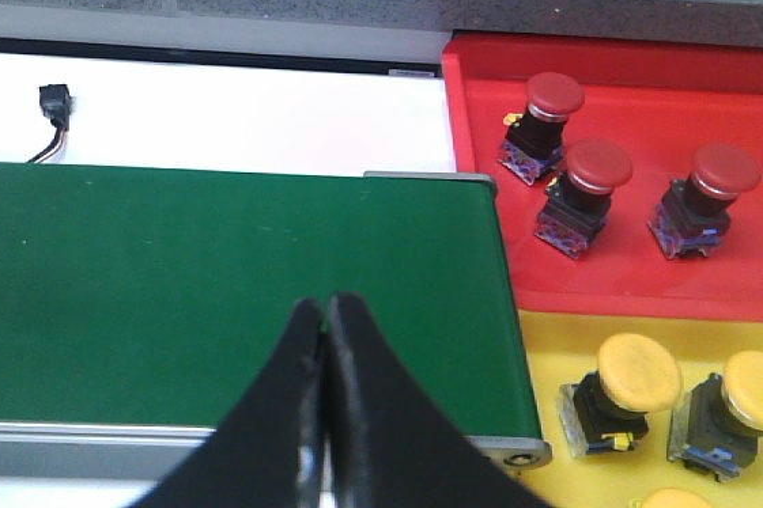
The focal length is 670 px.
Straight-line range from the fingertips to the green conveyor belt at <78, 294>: 25 centimetres.
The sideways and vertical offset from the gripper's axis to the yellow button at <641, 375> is 14 centimetres right and 12 centimetres down.
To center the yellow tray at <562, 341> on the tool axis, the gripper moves 13 centimetres right and 16 centimetres down.
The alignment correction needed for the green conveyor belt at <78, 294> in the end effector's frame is 13 centimetres left and 11 centimetres down.
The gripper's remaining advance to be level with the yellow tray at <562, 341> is 23 centimetres.
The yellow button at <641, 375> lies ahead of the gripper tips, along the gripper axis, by 16 centimetres.
